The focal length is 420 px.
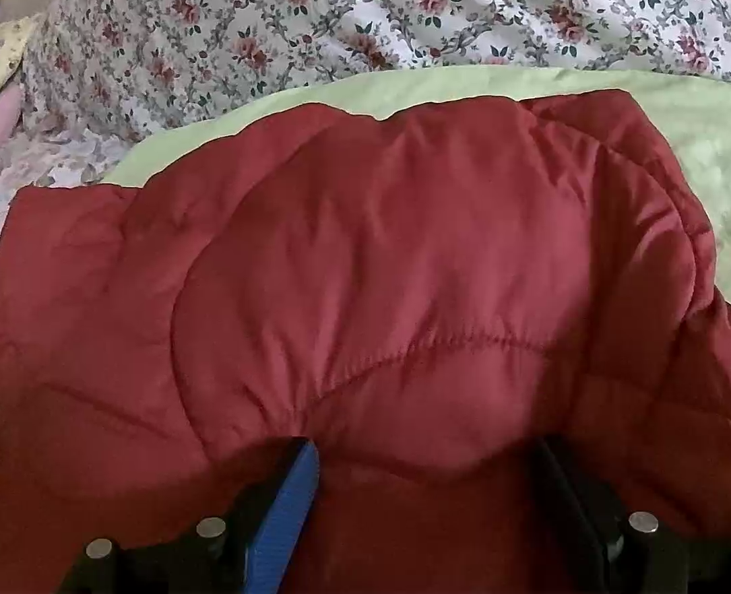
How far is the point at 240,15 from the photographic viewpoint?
1.273 feet

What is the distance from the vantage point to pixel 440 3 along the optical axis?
1.123ft

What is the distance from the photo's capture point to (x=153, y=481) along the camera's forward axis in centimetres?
10.9

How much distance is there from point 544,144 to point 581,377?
84 millimetres

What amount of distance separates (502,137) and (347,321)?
0.086 m

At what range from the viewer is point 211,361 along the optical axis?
12.7cm

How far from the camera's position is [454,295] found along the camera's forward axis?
11.6 cm

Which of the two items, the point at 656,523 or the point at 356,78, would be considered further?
the point at 356,78

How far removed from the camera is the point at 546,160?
12.9cm

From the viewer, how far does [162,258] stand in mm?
158

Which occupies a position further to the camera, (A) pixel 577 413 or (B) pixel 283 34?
(B) pixel 283 34

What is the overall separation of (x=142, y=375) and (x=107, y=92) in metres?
0.586

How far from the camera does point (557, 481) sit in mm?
80

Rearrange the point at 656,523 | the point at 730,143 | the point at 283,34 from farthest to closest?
the point at 283,34
the point at 730,143
the point at 656,523

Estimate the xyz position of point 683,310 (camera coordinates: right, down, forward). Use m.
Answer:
(0.087, 0.002, 0.090)

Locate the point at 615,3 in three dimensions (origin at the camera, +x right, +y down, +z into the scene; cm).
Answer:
(23.4, -30.9, 28.5)

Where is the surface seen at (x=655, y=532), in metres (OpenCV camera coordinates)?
(0.054, 0.044, 0.054)

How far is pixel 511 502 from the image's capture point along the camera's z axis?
0.302 ft

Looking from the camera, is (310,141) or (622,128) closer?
(622,128)

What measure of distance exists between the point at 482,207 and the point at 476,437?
70mm

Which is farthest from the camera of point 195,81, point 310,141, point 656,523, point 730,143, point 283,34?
point 195,81

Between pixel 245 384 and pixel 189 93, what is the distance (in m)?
0.515

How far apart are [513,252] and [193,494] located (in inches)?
4.79
